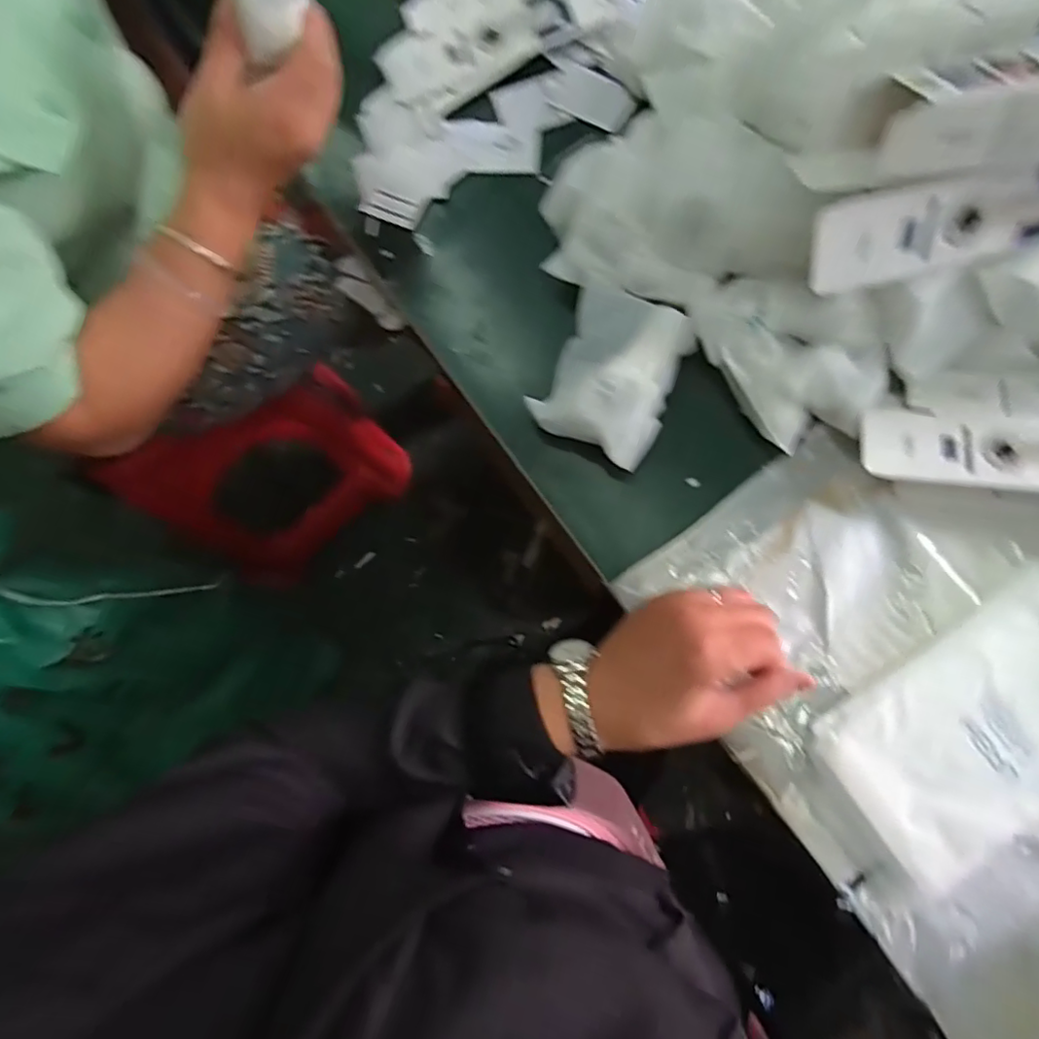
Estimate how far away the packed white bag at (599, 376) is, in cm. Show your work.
Edge pixels: (648, 301), (577, 441)
Actual size ≈ 11.6 cm
Apparent size = √((648 - 577)² + (441 - 301)²) = 157 px
Focal length ≈ 590 px
Distance = focal length × actual size / apparent size = 590 × 11.6 / 157 = 43.6 cm
